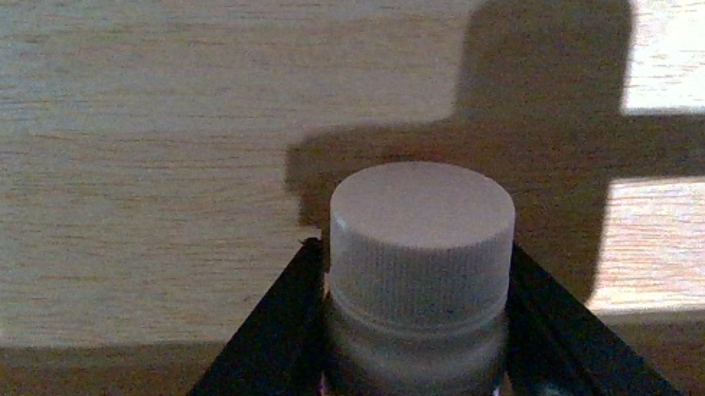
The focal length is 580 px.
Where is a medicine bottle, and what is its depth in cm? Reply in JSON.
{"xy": [421, 229], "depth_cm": 7.8}
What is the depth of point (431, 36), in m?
0.088
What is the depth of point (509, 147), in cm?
9.5
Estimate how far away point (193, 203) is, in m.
0.101
